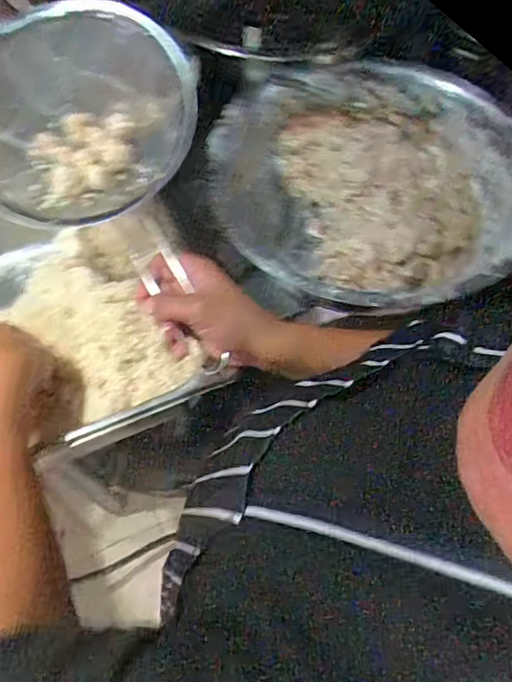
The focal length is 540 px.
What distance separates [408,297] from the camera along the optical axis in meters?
0.487

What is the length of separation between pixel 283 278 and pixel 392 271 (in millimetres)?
135

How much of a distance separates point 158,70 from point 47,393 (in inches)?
13.37

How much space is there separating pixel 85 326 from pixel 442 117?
495 millimetres

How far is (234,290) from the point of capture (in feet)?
1.464

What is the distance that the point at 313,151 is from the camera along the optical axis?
664mm

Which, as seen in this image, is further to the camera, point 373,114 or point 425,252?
point 373,114

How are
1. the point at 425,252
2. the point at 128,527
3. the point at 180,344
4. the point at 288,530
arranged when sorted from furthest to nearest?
the point at 128,527
the point at 425,252
the point at 180,344
the point at 288,530

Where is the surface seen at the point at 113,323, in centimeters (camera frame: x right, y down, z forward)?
(-14.0, -1.7, 52.7)

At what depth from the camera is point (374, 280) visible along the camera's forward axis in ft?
1.842

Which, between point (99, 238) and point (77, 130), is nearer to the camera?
point (77, 130)

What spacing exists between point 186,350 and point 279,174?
337 millimetres

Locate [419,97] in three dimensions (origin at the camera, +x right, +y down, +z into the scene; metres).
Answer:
(0.201, -0.300, 0.659)

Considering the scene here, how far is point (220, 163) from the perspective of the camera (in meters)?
0.639

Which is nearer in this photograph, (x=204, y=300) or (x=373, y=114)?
(x=204, y=300)

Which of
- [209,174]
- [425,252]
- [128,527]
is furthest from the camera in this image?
[128,527]

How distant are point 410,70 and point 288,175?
0.203m

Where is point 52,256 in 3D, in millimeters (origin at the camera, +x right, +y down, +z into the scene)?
(-239, -99, 626)

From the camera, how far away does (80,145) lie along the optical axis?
0.508m

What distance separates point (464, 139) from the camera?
0.674 meters

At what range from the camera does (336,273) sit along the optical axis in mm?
589

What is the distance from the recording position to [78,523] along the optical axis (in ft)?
4.174

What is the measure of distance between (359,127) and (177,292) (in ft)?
1.136
